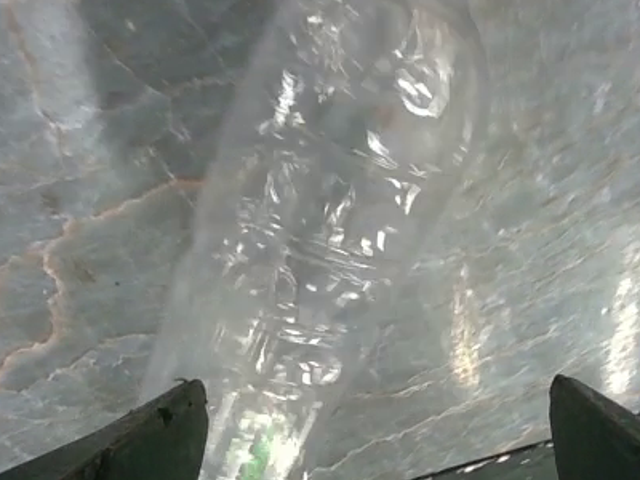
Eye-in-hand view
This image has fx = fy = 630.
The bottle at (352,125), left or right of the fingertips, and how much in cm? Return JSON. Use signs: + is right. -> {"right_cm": -0.8}
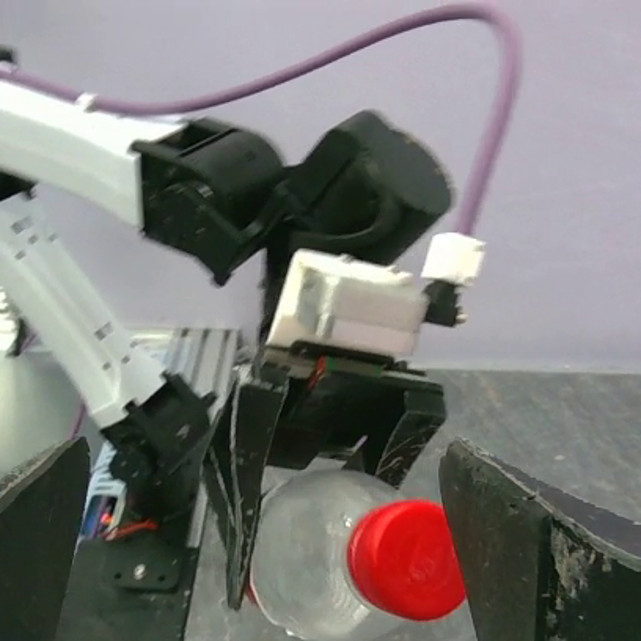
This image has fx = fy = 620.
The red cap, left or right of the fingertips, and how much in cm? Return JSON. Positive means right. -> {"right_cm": 3.7}
